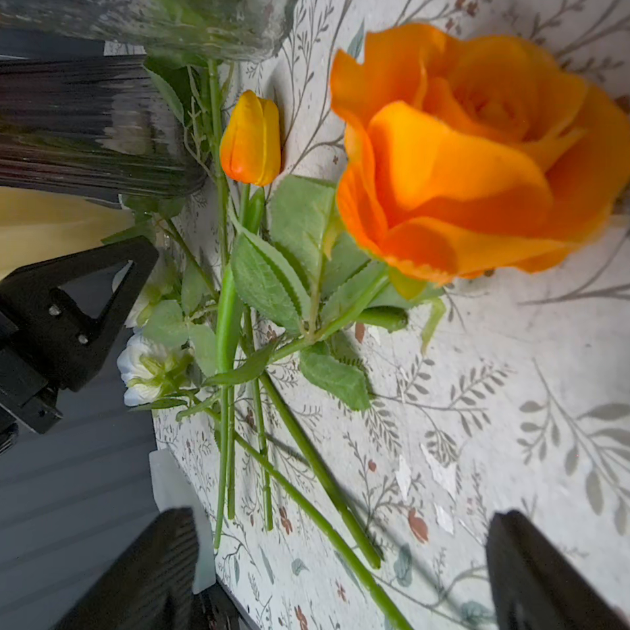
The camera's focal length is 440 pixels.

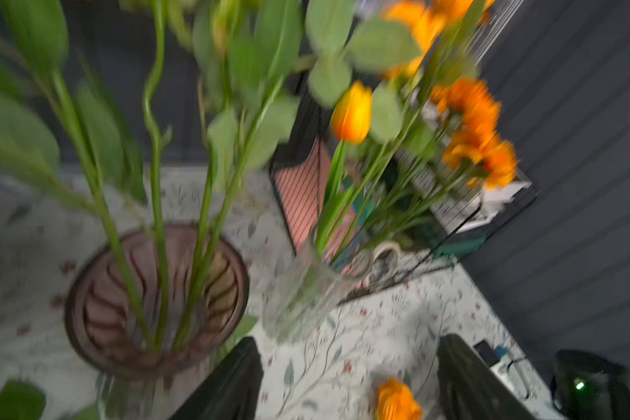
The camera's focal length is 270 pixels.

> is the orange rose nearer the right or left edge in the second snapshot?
Right
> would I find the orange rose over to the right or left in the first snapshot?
Right
